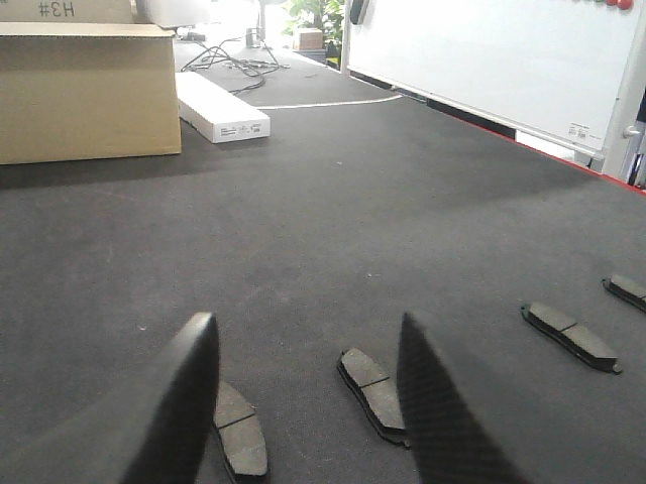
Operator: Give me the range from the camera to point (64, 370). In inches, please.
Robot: Around 18.4in.
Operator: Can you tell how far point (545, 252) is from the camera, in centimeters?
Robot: The depth is 70.9cm.
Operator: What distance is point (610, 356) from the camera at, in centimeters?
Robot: Point (610, 356) sits about 49.6cm away.
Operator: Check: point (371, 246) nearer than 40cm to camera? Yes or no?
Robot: no
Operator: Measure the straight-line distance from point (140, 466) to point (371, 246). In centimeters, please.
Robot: 64.9cm or so.
